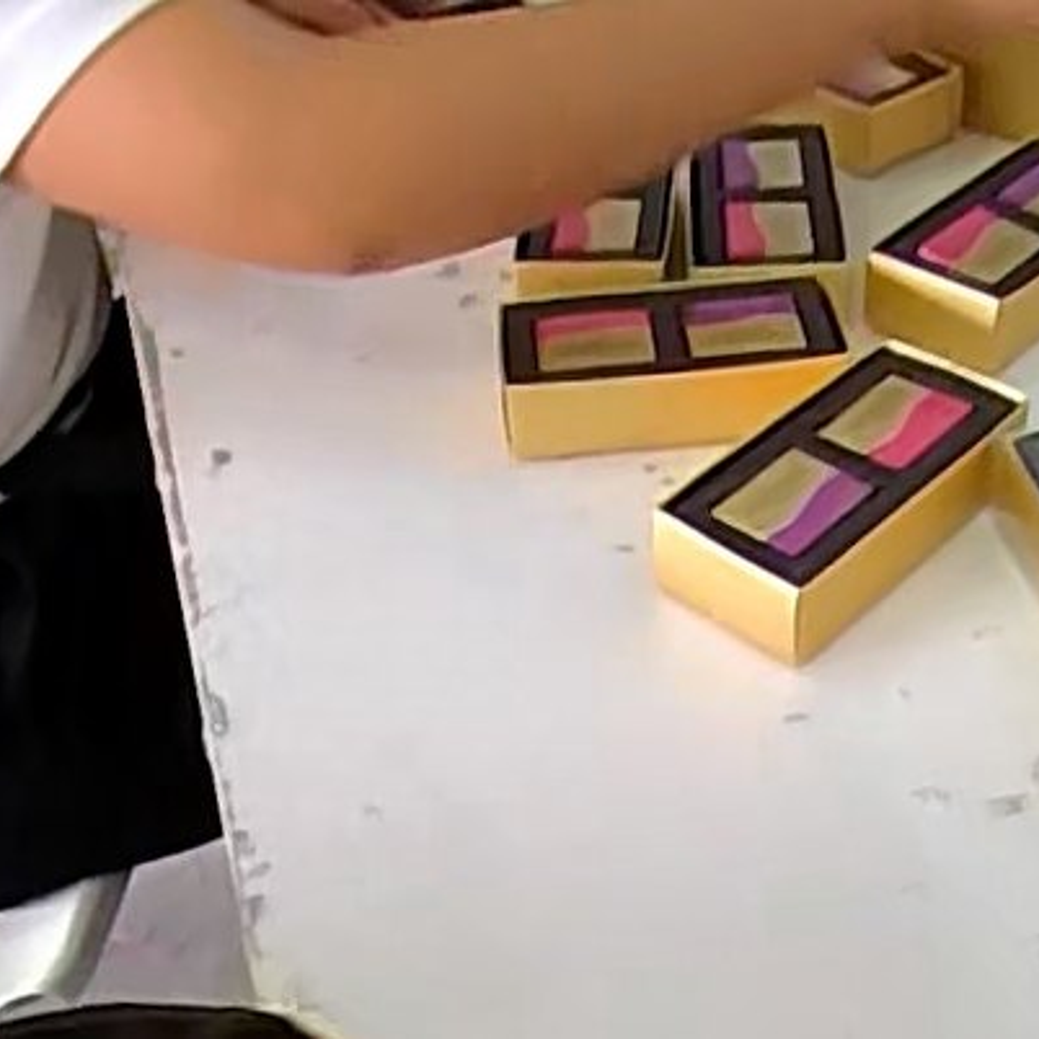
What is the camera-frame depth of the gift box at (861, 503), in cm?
46.4
